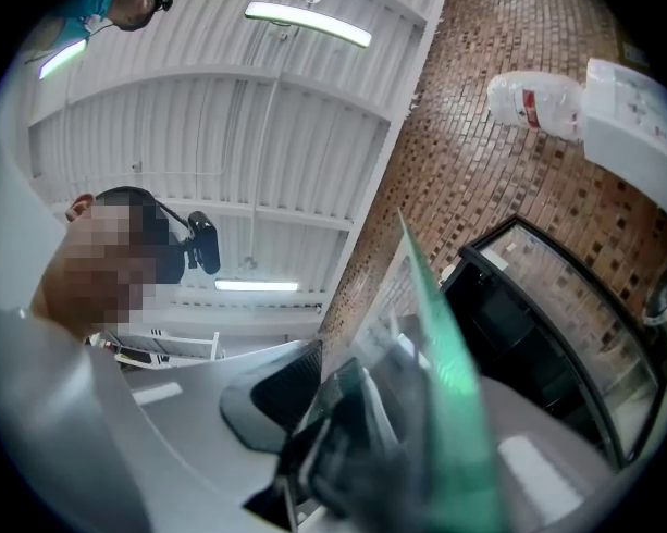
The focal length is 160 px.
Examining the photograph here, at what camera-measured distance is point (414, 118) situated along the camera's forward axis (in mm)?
1168

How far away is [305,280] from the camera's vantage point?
2.949 m

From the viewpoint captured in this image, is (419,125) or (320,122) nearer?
(419,125)

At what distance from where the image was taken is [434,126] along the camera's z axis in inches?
38.66

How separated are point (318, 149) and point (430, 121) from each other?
49.12 inches

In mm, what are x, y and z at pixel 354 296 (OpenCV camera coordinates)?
(267, 388, 2095)

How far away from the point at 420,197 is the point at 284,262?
83.51 inches

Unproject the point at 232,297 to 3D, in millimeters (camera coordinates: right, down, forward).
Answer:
(-1871, 580, 2743)

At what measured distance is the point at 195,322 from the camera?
2.394 meters

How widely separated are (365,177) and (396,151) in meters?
0.668

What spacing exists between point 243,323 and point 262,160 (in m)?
2.673

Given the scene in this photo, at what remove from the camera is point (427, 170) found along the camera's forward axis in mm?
1117

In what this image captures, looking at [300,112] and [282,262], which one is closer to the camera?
[300,112]

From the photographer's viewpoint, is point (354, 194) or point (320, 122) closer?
point (320, 122)

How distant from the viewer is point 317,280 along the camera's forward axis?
302.9 cm

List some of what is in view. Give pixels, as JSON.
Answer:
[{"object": "fridge", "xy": [530, 338]}]

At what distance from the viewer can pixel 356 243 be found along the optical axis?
6.981 feet

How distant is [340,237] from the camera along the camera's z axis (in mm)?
2578
